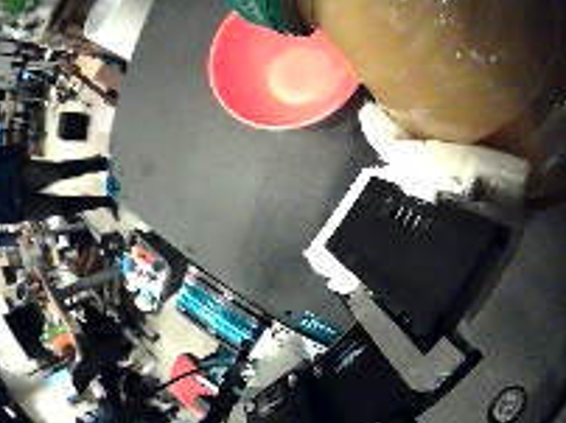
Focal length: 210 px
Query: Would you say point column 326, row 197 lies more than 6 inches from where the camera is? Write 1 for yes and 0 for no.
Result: 1
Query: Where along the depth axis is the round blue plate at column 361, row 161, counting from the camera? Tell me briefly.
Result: This photo doesn't show any round blue plate.
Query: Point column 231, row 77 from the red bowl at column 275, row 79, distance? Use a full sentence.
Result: The estimated distance from the red bowl at column 275, row 79 to point column 231, row 77 is 2.7 inches.
